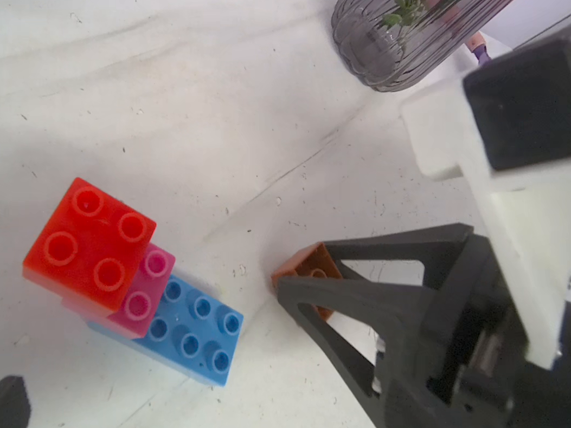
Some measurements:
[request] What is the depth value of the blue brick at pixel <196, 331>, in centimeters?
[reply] 16.3 cm
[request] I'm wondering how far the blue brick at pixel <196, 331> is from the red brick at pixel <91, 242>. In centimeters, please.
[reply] 7.2 cm
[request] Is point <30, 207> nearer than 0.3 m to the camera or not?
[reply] yes
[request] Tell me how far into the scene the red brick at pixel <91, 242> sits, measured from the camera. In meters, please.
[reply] 0.108 m
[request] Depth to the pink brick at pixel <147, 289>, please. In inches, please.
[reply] 5.2 in
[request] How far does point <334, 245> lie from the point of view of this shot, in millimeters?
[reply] 218 mm
